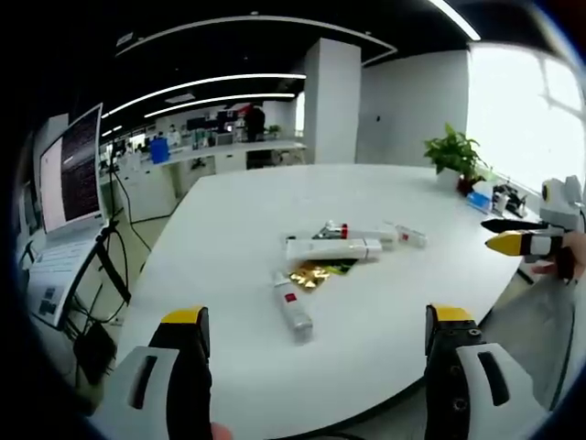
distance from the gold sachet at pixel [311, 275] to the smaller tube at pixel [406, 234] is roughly 9.9in
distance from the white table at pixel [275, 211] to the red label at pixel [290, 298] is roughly 13.9in
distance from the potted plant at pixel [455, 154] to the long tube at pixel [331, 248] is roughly 35.6in
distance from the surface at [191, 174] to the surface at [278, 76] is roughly 128.5in
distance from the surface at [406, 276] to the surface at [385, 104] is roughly 127.4in
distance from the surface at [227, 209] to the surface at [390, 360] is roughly 23.0in
